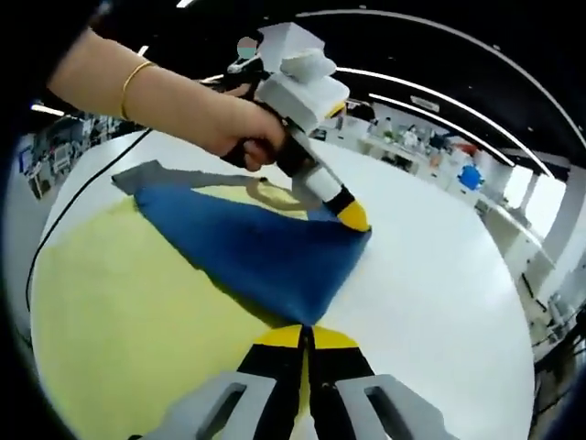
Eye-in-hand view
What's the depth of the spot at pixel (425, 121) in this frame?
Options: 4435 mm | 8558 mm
4435 mm
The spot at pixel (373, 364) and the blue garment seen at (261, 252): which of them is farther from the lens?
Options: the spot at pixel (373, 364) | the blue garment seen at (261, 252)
the blue garment seen at (261, 252)
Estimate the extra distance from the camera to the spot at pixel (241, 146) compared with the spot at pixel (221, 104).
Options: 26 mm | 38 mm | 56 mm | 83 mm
38 mm
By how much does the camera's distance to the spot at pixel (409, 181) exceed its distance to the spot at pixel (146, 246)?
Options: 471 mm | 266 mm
471 mm
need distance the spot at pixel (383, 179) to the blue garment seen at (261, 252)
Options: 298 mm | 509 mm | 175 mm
509 mm
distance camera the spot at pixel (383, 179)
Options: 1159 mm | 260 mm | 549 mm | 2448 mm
549 mm
